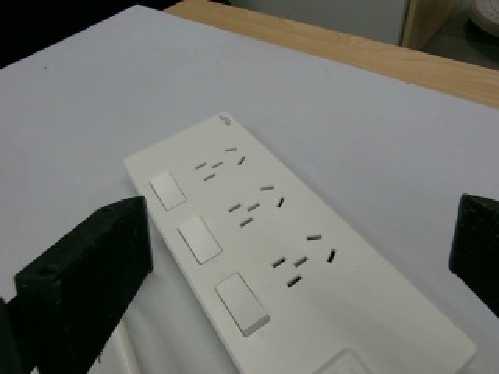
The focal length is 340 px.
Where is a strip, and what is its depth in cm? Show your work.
Position in the image: (284, 250)
Edges: (221, 340), (338, 216)
Size in the image = √((338 − 221)² + (340 − 216)²) = 170 px
Real size ≈ 8.5 cm
Distance from the camera = focal length × real size / size in the image = 340 × 8.5 / 170 = 17.0 cm
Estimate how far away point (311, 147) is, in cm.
26.0
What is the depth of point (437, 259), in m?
0.190
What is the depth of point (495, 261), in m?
0.082
